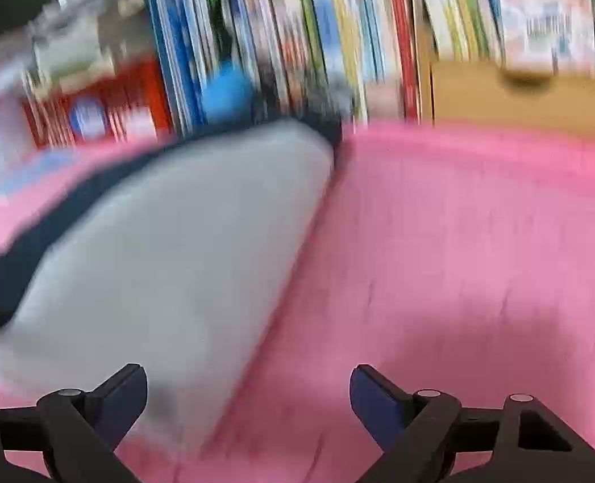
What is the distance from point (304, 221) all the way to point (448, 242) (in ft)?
0.319

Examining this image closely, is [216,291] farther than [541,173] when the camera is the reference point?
No

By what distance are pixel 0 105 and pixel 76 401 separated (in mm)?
817

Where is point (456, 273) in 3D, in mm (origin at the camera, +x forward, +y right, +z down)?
(245, 96, 18)

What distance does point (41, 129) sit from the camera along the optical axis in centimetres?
72.0

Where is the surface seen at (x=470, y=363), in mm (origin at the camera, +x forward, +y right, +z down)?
(184, 83, 56)

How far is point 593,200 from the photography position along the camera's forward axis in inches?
11.72

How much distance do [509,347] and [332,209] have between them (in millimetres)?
184

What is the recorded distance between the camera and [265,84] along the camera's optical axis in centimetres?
57.0

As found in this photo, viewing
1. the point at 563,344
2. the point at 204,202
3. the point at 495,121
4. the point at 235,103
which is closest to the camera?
the point at 563,344

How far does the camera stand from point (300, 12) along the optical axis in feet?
1.708

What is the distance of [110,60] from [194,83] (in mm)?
129

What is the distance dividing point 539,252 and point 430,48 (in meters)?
0.330

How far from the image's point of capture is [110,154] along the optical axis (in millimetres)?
602

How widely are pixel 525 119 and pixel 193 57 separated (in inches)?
17.75

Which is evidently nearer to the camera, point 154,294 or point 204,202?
point 154,294

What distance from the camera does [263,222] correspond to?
9.95 inches

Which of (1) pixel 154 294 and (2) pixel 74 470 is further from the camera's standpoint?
(1) pixel 154 294

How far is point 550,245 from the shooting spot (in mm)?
254

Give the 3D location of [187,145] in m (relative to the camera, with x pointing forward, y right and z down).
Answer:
(0.338, -0.089, -0.080)

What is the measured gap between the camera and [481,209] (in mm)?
306

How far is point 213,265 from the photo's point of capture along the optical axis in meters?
0.217

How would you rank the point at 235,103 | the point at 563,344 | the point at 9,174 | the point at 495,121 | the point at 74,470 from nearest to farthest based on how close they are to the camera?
the point at 74,470 → the point at 563,344 → the point at 495,121 → the point at 235,103 → the point at 9,174
